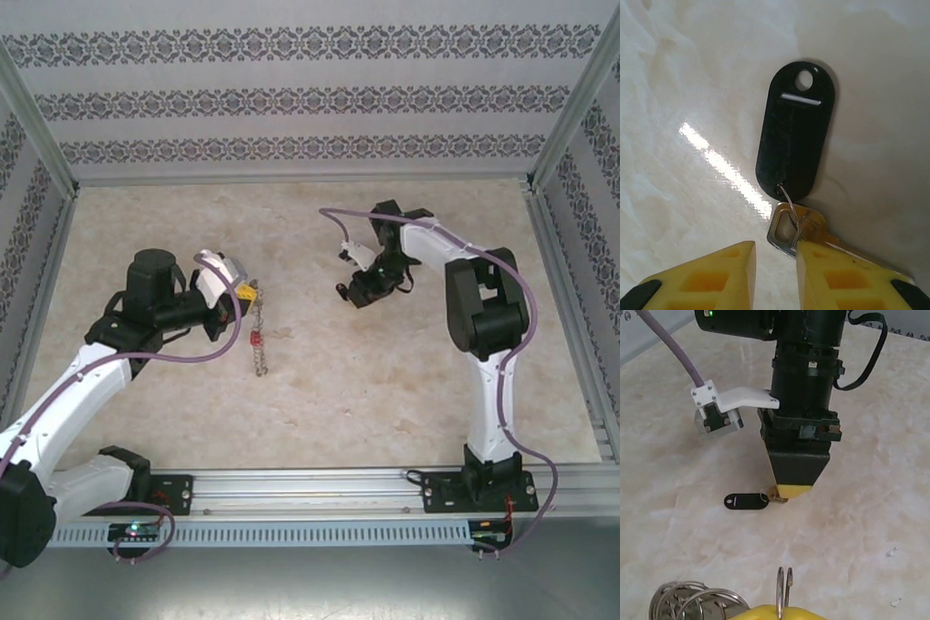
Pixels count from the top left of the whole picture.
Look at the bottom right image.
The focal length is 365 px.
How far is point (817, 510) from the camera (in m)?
0.390
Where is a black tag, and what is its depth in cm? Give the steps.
Position in the image: (746, 501)
Edge pixels: (724, 501), (769, 501)
Apparent size = 769 - 724 = 45 px
True size ≈ 5.0 cm
Distance from the camera = focal length · true size / apparent size = 365 · 5.0 / 45 = 40.6 cm
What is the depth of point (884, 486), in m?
0.410
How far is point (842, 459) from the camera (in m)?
0.440
